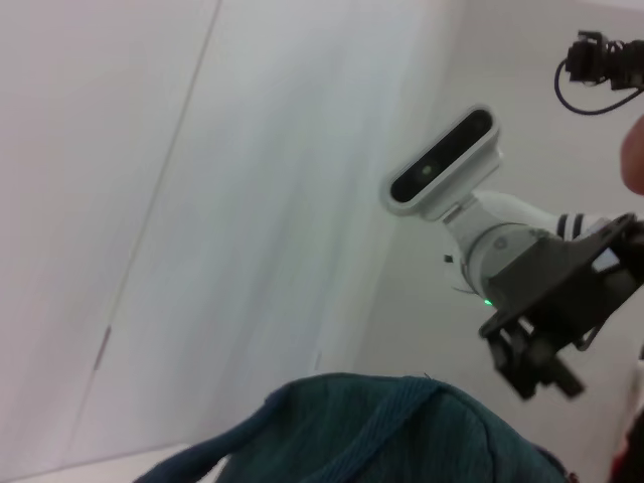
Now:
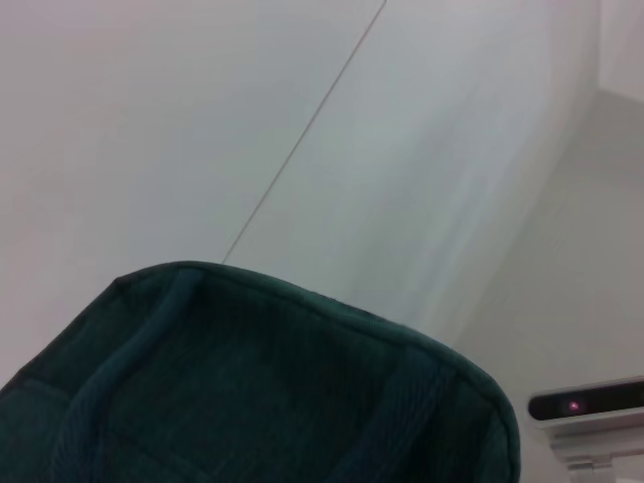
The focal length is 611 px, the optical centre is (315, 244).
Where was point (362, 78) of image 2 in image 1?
[234, 31]
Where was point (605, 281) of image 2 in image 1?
[508, 179]
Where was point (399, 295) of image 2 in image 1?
[319, 242]
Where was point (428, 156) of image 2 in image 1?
[320, 97]
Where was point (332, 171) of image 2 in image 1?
[224, 138]
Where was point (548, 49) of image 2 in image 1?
out of view
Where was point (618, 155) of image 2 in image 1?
[500, 51]
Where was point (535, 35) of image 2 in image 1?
out of view
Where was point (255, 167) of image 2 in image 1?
[136, 157]
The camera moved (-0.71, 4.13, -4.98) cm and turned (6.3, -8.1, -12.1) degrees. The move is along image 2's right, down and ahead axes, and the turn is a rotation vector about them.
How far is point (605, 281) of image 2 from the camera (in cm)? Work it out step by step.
Match in image 1: (508, 179)
Lens distortion: small
With the camera's turn undone = (508, 179) rotated by (-6.3, 8.1, 12.1) degrees = (610, 298)
Disparity in y = 298 - 281 = 17 px
Pixels from centre = 298 - 244 = 54 px
Depth = (focal length × move down - pixels from centre × move ahead) / disparity = (611 × 4.13 - 54 × (-4.98)) / 17 = (2523.43 - (-268.92)) / 17 = 2792.35 / 17 = 164.3 cm
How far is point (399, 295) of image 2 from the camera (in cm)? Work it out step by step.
Match in image 1: (319, 242)
Lens distortion: small
With the camera's turn undone = (319, 242) rotated by (-6.3, 8.1, 12.1) degrees = (399, 320)
Disparity in y = 320 - 295 = 25 px
Pixels from centre = 320 - 244 = 76 px
Depth = (focal length × move down - pixels from centre × move ahead) / disparity = (611 × 4.13 - 76 × (-4.98)) / 25 = (2523.43 - (-378.48)) / 25 = 2901.91 / 25 = 116.1 cm
